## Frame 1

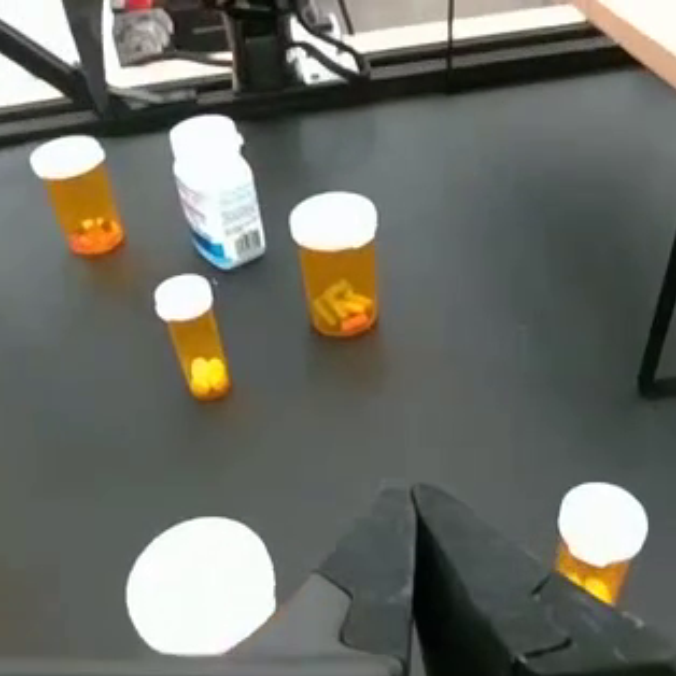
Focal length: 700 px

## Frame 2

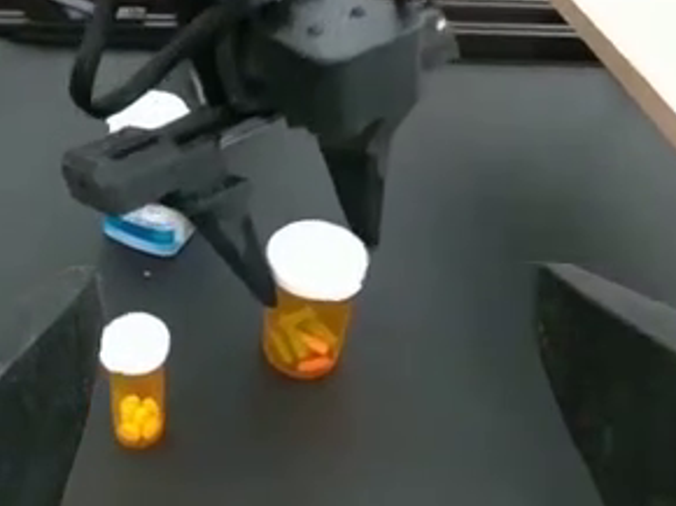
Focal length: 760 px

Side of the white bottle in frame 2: left.
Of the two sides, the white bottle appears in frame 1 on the left.
